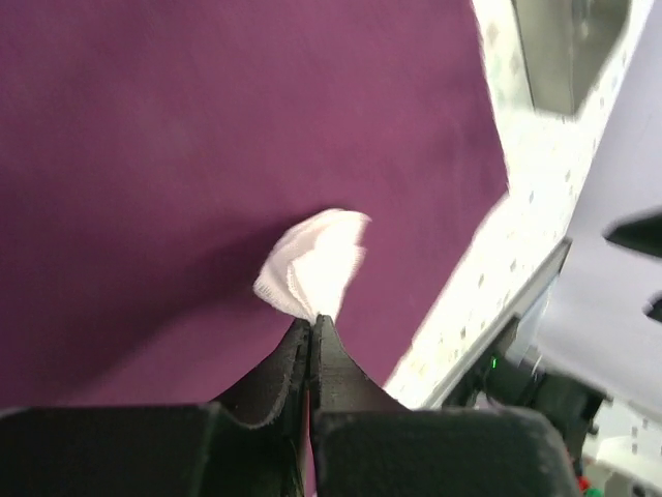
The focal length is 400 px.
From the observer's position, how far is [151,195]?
0.117 meters

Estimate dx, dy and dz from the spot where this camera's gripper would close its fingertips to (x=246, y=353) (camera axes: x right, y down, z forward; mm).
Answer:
(-33, 21, 32)

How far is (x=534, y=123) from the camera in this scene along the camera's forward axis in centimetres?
33.8

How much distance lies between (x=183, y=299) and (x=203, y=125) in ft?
0.198

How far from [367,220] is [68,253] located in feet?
0.438

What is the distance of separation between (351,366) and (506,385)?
51.3 cm

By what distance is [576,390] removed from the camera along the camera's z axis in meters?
0.493

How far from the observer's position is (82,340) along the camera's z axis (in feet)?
0.393

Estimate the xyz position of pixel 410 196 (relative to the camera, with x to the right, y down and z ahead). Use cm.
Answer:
(4.1, -3.2, 22.9)

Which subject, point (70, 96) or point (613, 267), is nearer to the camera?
point (70, 96)

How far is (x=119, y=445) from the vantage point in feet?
0.102

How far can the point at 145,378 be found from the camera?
144 mm

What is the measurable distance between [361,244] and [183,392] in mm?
109

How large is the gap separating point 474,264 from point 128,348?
1.032 ft

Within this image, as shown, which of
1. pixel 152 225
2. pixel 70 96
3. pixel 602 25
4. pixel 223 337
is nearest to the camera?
pixel 70 96

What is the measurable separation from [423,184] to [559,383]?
0.413 metres

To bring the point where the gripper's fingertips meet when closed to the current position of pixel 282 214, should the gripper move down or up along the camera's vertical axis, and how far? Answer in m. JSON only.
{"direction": "up", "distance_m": 0.039}

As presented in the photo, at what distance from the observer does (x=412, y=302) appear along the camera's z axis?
29.8 centimetres

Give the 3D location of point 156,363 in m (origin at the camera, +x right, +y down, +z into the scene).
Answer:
(-0.065, 0.040, 0.145)

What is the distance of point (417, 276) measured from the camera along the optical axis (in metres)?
0.285

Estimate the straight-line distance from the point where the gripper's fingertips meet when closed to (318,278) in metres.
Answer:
0.015

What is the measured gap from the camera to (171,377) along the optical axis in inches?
6.01

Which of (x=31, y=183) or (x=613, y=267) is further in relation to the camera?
(x=613, y=267)

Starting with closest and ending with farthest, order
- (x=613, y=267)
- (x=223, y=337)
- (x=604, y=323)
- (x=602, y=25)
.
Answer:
(x=223, y=337) < (x=602, y=25) < (x=613, y=267) < (x=604, y=323)

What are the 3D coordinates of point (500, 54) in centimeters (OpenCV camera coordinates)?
(9.9, -12.1, 24.4)

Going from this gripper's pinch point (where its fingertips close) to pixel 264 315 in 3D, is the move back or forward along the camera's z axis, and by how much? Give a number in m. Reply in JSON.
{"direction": "forward", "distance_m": 0.029}

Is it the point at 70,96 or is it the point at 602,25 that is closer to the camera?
the point at 70,96
